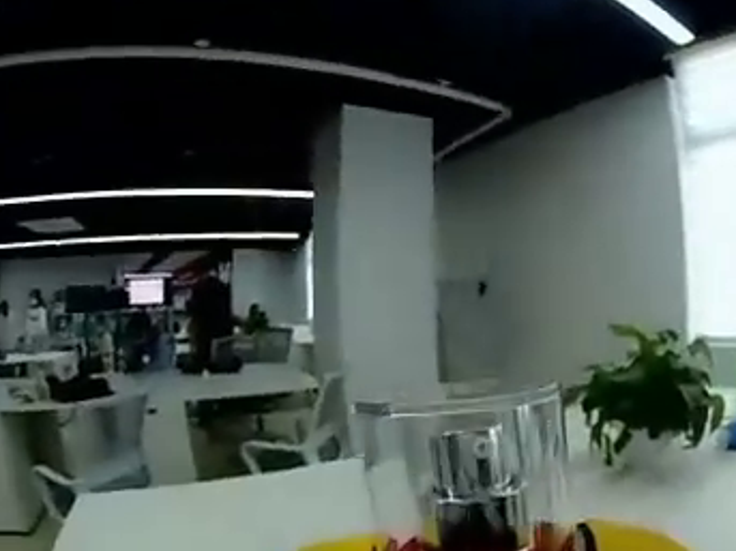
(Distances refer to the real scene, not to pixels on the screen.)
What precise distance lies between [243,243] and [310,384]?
131.56 inches

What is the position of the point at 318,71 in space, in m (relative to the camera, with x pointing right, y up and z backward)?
(-0.404, 1.412, -2.971)

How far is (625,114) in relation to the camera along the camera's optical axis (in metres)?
2.502

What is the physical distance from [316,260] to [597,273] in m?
2.082

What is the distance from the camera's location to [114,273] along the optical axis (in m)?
5.025

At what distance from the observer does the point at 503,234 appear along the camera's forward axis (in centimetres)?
352.7

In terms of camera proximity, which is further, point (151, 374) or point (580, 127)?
point (151, 374)

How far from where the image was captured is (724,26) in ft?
5.867

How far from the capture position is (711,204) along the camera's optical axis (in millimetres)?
2008

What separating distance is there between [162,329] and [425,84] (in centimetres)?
268.5

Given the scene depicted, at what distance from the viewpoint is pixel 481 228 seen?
3.782m

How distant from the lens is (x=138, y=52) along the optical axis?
7.715ft

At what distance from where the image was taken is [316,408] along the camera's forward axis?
1975 millimetres

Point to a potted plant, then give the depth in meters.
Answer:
[651, 389], 0.832 meters

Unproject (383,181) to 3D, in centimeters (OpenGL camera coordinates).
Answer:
(9.2, 68.0, -326.8)

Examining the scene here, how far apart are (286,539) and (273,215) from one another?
5.204 m

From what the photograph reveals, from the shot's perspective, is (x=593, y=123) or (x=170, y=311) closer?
(x=593, y=123)

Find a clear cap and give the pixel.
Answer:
(473, 470)

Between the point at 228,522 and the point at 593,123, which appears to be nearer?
the point at 228,522
